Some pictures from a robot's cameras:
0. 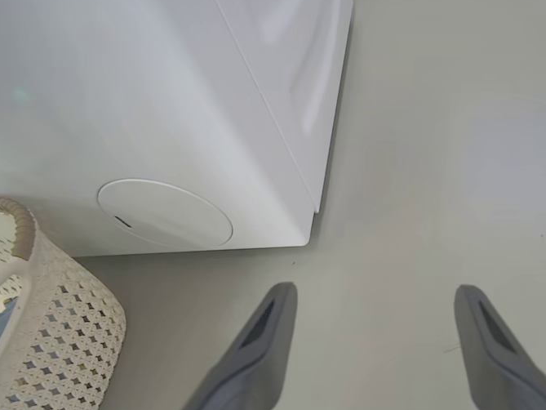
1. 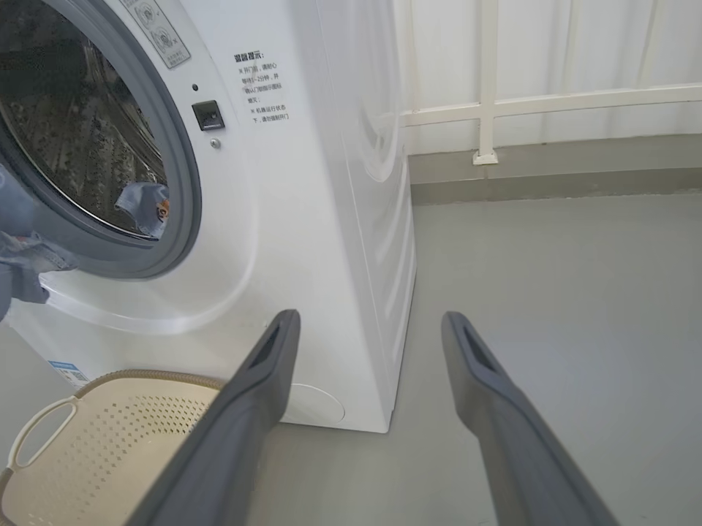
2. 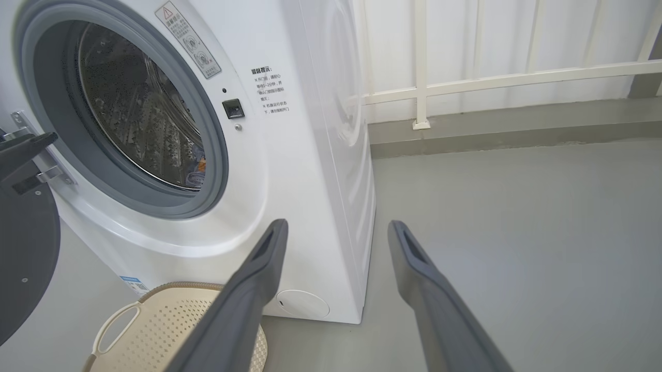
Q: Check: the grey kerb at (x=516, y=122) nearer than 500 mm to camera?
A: nope
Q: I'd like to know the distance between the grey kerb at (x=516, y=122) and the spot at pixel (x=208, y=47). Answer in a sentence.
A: From the grey kerb at (x=516, y=122) to the spot at pixel (x=208, y=47) it is 1102 mm.
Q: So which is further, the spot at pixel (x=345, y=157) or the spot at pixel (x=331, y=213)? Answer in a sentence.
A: Depth comparison of the spot at pixel (x=345, y=157) and the spot at pixel (x=331, y=213): the farther is the spot at pixel (x=345, y=157).
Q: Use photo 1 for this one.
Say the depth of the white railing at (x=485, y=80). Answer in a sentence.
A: The depth at the white railing at (x=485, y=80) is 905 mm.
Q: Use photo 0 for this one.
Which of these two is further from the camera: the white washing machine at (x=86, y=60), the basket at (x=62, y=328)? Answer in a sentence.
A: When the white washing machine at (x=86, y=60) and the basket at (x=62, y=328) are compared by camera distance, the farther is the basket.
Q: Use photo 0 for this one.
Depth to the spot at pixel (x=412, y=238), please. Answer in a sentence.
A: The camera sees the spot at pixel (x=412, y=238) at a depth of 344 mm.
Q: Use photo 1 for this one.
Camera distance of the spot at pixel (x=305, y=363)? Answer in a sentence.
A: The spot at pixel (x=305, y=363) lies at roughly 432 mm from the camera.
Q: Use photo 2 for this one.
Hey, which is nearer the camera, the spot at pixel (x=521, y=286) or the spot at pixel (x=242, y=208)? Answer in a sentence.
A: Between the spot at pixel (x=521, y=286) and the spot at pixel (x=242, y=208), the one closer to the camera is the spot at pixel (x=242, y=208).
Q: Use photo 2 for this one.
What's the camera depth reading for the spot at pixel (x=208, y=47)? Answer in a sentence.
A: Looking through the camera, the spot at pixel (x=208, y=47) is about 267 mm away.
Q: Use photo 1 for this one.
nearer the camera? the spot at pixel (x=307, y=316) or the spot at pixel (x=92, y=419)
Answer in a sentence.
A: Of the spot at pixel (x=307, y=316) and the spot at pixel (x=92, y=419), the shallower in depth is the spot at pixel (x=307, y=316).
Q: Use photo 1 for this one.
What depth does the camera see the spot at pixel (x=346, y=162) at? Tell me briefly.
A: The depth of the spot at pixel (x=346, y=162) is 318 mm.
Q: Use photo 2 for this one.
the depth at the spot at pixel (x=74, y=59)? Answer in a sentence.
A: The range from the camera to the spot at pixel (x=74, y=59) is 384 mm.
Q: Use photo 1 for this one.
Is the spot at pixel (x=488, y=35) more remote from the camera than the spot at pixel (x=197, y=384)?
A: yep
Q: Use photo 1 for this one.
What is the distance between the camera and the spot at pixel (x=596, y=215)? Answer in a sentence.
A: The camera is separated from the spot at pixel (x=596, y=215) by 858 mm.
